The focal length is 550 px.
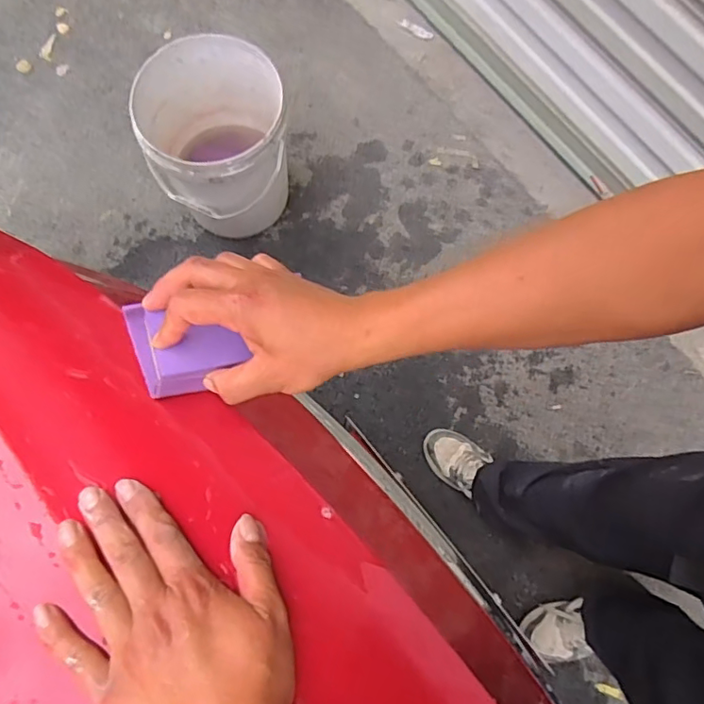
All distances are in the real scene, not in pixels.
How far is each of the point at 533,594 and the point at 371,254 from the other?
888mm

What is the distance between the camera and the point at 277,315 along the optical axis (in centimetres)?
36.5

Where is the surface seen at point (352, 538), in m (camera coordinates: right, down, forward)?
(0.000, 0.127, 0.378)

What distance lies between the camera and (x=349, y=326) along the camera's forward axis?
1.193 feet

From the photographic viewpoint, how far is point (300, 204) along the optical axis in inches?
57.73

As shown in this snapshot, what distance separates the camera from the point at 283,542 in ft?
1.206

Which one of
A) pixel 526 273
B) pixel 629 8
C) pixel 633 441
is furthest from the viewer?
pixel 633 441

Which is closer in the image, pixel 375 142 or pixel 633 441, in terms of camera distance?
pixel 633 441

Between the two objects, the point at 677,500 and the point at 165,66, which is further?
the point at 165,66

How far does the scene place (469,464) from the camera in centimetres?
119.4

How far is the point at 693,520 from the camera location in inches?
23.93

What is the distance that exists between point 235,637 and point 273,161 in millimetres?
1024

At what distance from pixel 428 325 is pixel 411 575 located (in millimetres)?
286

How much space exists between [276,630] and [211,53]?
1236 millimetres

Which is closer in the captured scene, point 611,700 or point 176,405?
point 176,405

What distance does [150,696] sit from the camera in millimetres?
286

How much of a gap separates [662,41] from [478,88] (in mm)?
549

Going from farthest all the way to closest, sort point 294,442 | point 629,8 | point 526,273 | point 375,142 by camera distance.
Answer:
point 375,142 > point 629,8 > point 294,442 > point 526,273

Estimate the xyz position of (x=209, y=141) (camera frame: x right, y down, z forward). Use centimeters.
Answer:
(-35.7, -52.7, 138.3)

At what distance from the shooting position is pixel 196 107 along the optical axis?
4.275 feet

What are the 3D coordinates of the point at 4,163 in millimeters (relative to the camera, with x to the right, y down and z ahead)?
(-974, -527, 1551)

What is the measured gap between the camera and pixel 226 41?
1.194m

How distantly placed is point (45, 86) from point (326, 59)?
79.8cm
